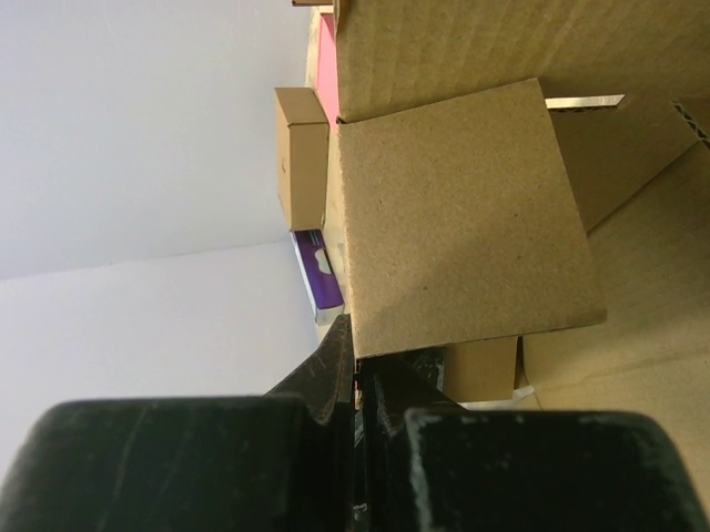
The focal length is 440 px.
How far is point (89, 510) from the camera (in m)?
0.029
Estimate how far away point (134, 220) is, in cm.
81.3
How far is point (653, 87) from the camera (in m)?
0.106
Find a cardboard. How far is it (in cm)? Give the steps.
Position in the image: (467, 248)
Opposite edges: (345, 233), (573, 200)
Apparent size = √((573 − 345)² + (233 − 200)²) = 230 px
True size ≈ 4.6 cm
Distance = focal length × true size ÷ apparent size = 440 × 4.6 ÷ 230 = 8.8 cm
